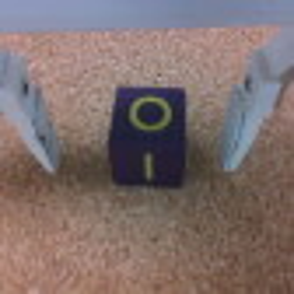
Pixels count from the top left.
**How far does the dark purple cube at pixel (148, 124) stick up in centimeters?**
~3.6cm

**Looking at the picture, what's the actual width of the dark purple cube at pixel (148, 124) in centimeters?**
~3.2cm

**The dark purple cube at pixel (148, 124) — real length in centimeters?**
~4.5cm

